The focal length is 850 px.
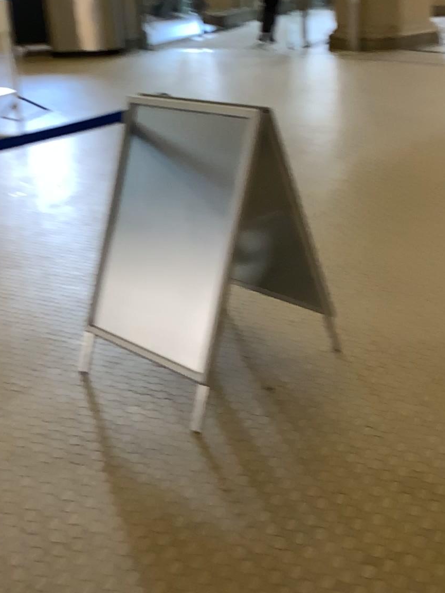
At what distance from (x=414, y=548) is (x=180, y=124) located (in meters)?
1.48

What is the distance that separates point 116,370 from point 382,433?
1008 millimetres

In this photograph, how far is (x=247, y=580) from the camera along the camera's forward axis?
2154mm

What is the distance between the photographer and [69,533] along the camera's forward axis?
234 centimetres

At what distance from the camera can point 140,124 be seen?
2.92 metres

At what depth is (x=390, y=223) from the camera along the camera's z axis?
14.8 feet

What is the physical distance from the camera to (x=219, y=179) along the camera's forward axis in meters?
2.69

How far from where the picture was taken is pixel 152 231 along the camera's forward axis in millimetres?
2919

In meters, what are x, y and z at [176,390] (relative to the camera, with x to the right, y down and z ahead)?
(-0.16, 0.33, 3.01)

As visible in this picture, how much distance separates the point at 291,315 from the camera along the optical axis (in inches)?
138

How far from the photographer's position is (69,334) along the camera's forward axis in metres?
3.48

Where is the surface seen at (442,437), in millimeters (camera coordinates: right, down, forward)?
(668, 427, 2680)

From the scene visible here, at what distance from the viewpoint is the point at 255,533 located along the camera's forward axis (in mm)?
2313

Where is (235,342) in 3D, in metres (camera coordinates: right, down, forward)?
(0.05, 0.18, 3.35)

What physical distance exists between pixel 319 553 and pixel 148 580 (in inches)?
17.2
